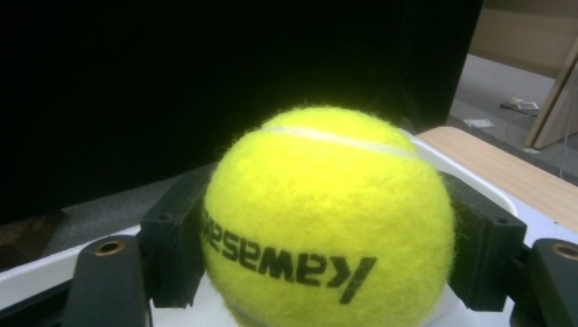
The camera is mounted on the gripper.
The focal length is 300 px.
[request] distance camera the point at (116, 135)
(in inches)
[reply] 36.0 in.
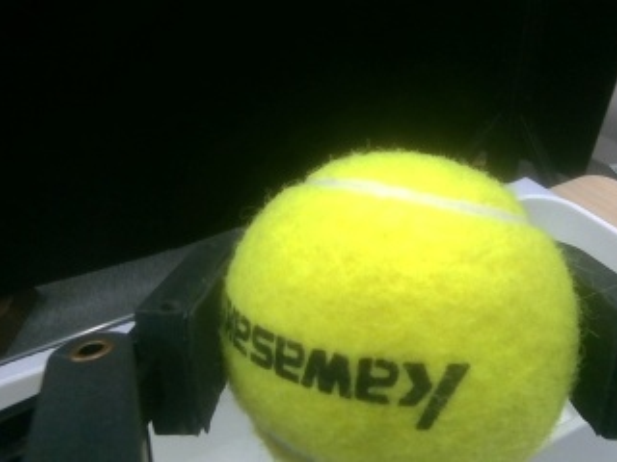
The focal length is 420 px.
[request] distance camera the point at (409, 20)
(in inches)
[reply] 36.6 in.
